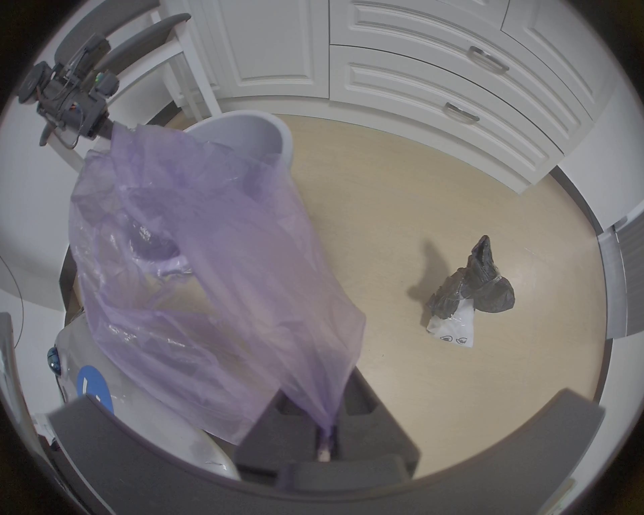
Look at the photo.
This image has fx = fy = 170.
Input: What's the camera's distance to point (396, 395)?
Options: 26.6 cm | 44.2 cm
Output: 26.6 cm
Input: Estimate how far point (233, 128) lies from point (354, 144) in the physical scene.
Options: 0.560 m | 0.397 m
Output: 0.397 m
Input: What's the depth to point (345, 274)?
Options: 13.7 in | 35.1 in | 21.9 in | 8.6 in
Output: 13.7 in
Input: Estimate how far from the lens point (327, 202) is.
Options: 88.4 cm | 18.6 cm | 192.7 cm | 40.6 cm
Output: 40.6 cm
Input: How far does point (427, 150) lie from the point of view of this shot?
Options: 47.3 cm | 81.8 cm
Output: 47.3 cm
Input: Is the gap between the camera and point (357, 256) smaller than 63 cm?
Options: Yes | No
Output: Yes
